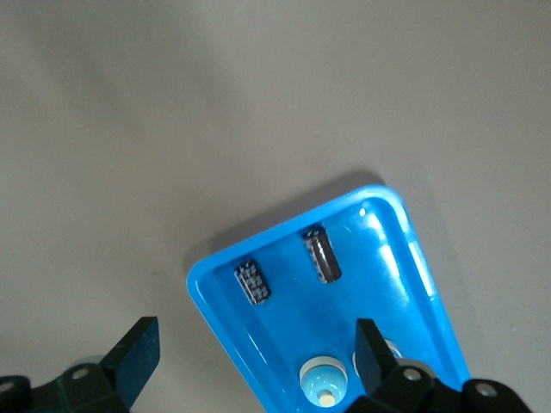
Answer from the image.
how far till the fingertips are even with the electrolytic capacitor @ (250, 275)
Report lengths in centimetres.
21.7 cm
Determine the left-right offset of the electrolytic capacitor @ (250, 275) from the fingertips. Report lengths in centimetres.
left: 2.2 cm
